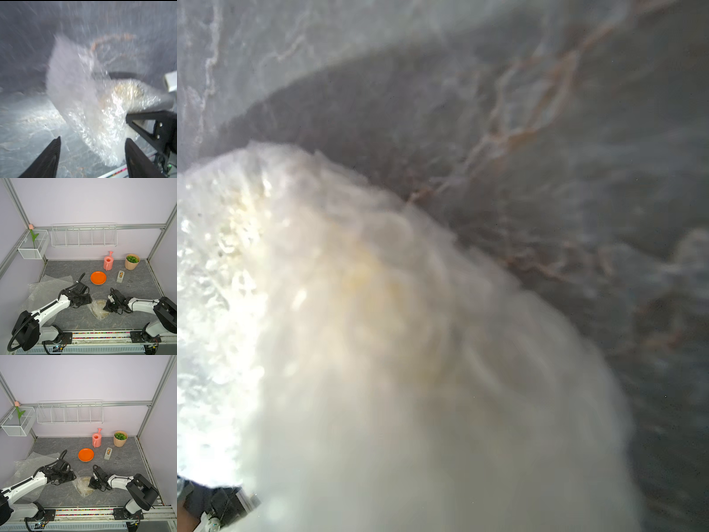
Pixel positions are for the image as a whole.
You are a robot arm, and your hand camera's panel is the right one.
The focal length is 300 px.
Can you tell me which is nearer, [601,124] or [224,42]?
[601,124]

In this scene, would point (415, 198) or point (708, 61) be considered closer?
point (708, 61)

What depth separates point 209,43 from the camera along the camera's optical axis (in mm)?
75

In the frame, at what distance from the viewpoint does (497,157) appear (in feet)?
0.169

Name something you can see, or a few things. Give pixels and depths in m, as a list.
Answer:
- bubble wrap [179,295]: 0.067 m

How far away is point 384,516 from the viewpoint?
0.050 meters

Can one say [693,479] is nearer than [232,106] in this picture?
Yes

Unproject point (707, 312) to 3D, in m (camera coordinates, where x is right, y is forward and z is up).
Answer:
(0.035, 0.048, -0.006)

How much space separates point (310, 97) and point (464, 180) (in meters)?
0.042

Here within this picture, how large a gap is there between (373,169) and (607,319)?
0.051 metres

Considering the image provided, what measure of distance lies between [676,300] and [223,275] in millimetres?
88

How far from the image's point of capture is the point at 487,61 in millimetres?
46

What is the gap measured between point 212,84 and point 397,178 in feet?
0.248

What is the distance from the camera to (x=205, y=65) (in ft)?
0.261

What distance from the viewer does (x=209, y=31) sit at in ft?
0.238

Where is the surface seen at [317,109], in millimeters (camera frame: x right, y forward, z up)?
(-29, 65, 34)

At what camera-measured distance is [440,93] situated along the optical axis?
0.051 metres

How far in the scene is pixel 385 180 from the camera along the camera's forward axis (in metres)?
0.064
